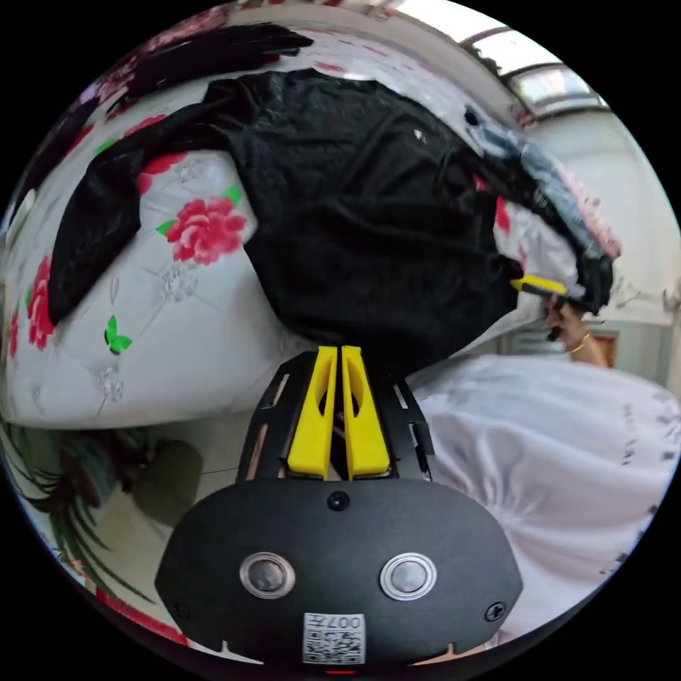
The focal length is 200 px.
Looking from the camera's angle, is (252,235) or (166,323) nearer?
(166,323)

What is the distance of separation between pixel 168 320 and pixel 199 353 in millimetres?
42

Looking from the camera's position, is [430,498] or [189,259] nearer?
[430,498]

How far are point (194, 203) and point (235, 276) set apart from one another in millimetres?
98

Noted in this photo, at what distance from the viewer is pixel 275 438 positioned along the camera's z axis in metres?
0.07

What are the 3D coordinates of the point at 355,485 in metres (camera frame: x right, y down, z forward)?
(0.004, 0.040, 0.049)

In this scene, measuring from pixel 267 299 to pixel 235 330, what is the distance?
4.0cm

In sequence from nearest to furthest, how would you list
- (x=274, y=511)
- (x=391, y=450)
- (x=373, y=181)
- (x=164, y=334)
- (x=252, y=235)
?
(x=274, y=511) → (x=391, y=450) → (x=164, y=334) → (x=252, y=235) → (x=373, y=181)

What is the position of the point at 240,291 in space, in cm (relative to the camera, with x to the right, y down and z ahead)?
(-9.0, -4.8, 15.9)

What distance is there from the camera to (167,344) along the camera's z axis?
13.2 cm

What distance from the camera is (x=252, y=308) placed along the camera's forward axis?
165 mm

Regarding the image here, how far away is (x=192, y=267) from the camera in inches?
5.52

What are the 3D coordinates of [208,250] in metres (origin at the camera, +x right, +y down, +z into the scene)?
(-0.122, -0.087, 0.146)

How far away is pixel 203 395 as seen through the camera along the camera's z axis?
151 millimetres

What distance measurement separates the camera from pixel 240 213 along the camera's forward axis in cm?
15.6

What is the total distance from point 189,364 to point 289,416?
12.9 cm

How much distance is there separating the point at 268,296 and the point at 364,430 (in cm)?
14.1

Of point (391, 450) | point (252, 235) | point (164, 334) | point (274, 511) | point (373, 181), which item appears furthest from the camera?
point (373, 181)

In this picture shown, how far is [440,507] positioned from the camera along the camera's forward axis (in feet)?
0.14

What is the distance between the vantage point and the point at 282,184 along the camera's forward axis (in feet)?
0.55

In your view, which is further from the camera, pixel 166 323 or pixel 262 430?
pixel 166 323

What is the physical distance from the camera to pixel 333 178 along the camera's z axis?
0.615 ft

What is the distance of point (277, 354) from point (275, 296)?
0.05m
